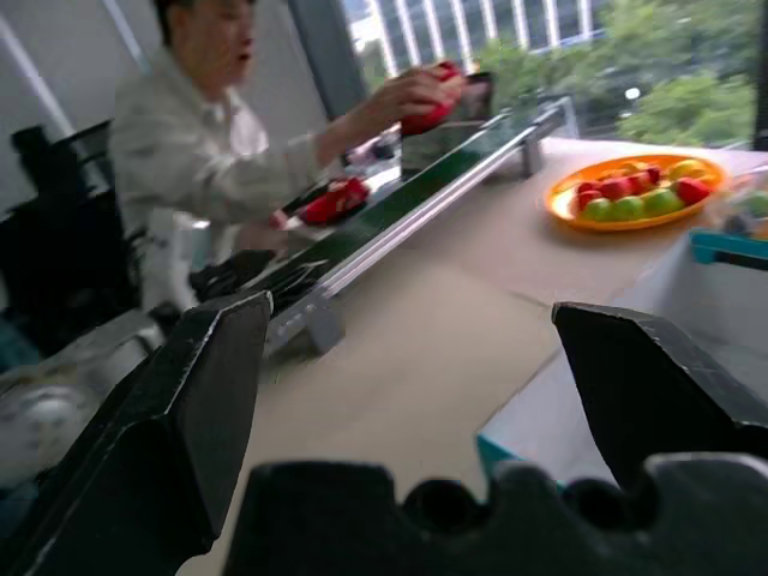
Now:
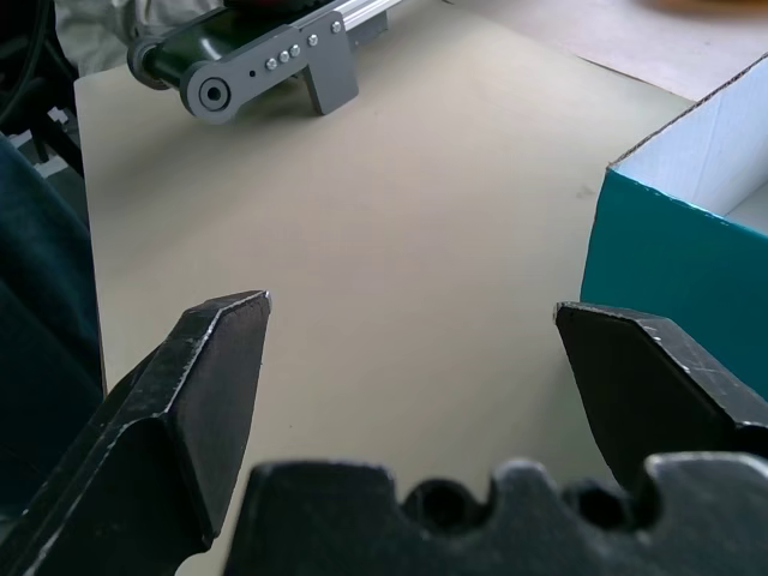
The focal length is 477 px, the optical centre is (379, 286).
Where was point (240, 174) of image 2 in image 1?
hidden
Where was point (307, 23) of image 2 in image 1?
[304, 297]
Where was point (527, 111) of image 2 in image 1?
[473, 340]
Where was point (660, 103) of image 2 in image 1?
hidden
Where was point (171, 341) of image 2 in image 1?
on the gripper
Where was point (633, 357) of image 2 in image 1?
on the gripper
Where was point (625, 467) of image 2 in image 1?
on the gripper
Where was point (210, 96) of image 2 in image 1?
hidden
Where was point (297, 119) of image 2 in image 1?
[303, 361]
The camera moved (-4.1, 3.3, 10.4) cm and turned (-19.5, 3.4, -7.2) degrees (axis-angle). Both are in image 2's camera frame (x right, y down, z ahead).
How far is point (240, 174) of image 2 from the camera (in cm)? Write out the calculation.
In image 1: hidden, so can't triangulate
Estimated depth ~ 34.6 cm
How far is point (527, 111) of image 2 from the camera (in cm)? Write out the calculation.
In image 1: (473, 340)
Lens distortion: small
Without the rotation = (473, 340) rotated by (19.5, -3.4, 7.2) degrees = (448, 186)
Shift in x = 448 - 527 = -79 px
Pixels from centre = 448 - 379 = 69 px
Depth = (focal length * move right - pixels from centre * move ahead) / shift = (477 * (-4.1) - 69 * 10.4) / (-79) = (-1955.7 - 717.6) / (-79) = -2673.3 / (-79) = 33.8 cm
